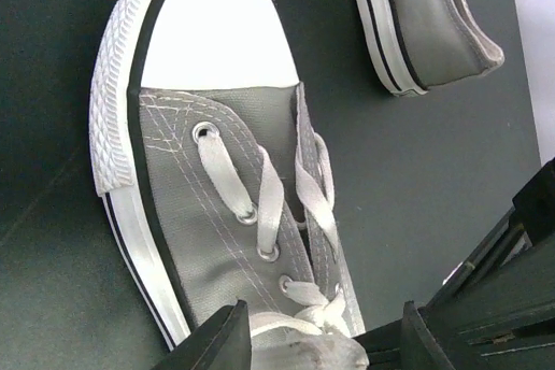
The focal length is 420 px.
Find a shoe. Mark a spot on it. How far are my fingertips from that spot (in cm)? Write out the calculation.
Where the fingertips would meet: pixel (325, 328), depth ~ 9.6 cm
Shoe: pixel (212, 169), depth ~ 14.7 cm
Ahead = object depth - fingertip depth = 14.7 - 9.6 = 5.1 cm
Right of the fingertips ~ -3.9 cm
Down from the fingertips ~ -3.8 cm
Total distance = sqrt(ahead**2 + right**2 + down**2) = sqrt(5.1**2 + (-3.9)**2 + (-3.8)**2) = 7.5 cm
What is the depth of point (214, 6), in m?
0.153
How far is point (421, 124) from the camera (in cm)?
34.6
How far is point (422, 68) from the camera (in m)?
0.280
